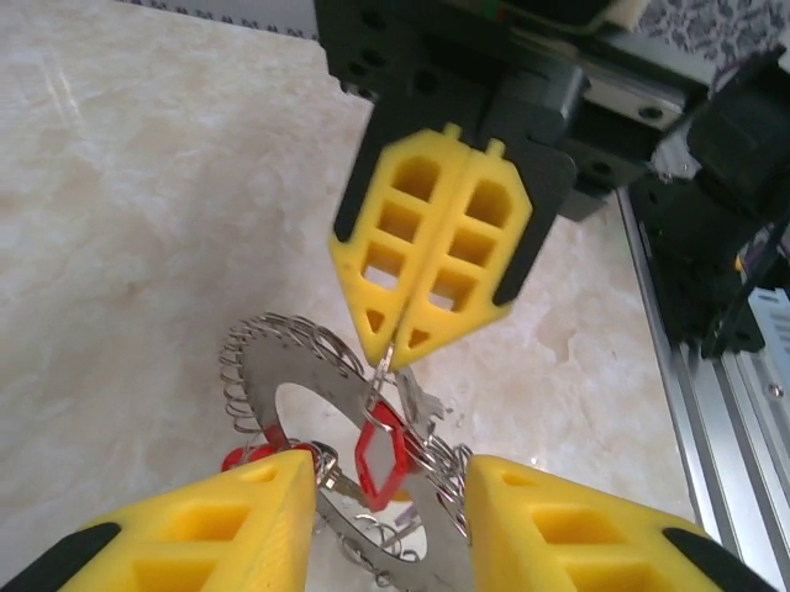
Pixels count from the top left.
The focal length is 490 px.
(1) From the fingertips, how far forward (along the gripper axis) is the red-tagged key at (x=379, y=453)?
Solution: 38 millimeters
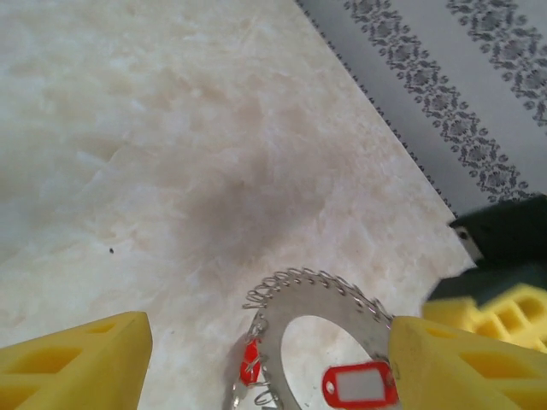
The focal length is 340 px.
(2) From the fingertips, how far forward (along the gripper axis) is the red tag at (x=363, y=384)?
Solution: 46 millimeters
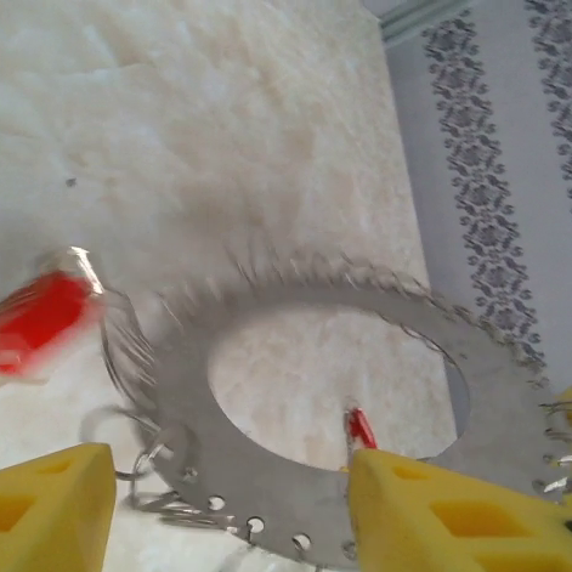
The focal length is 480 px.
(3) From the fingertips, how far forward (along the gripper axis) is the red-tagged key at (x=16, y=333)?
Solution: 87 millimeters
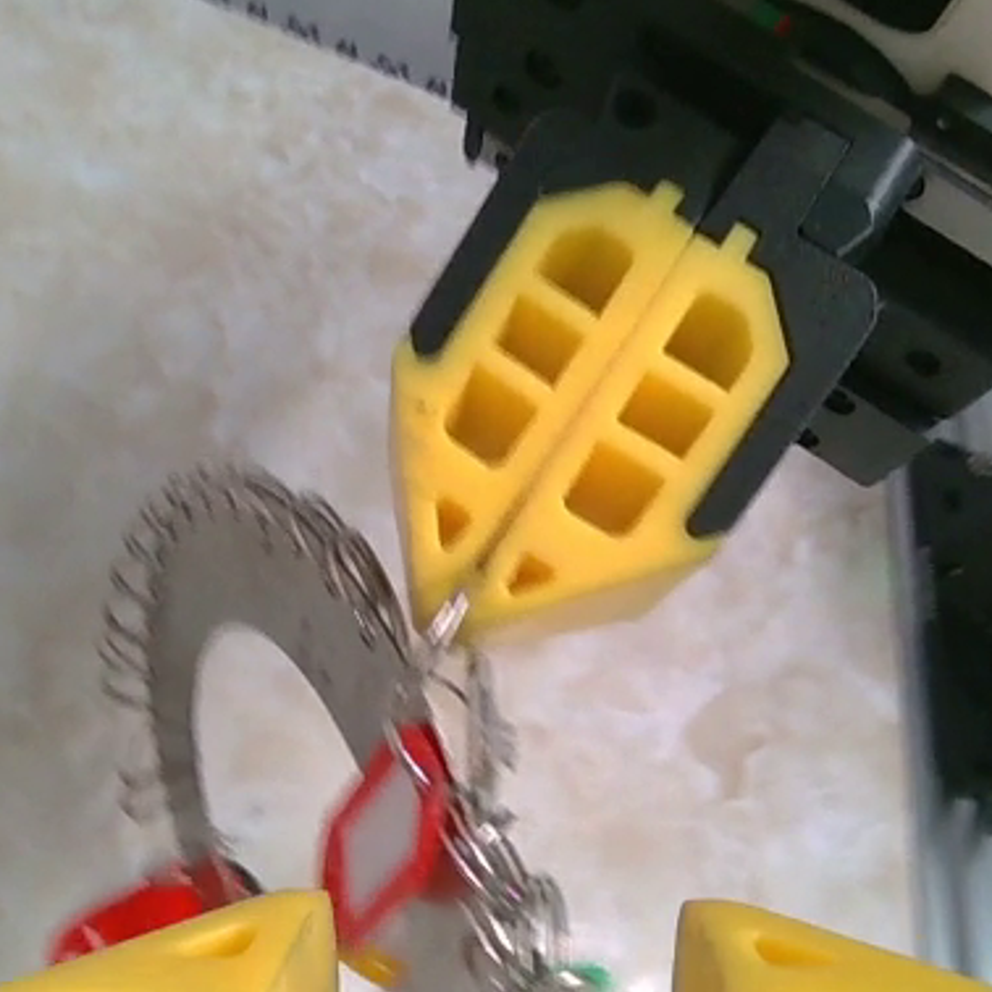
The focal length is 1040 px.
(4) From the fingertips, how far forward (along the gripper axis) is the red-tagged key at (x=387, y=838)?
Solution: 40 millimeters
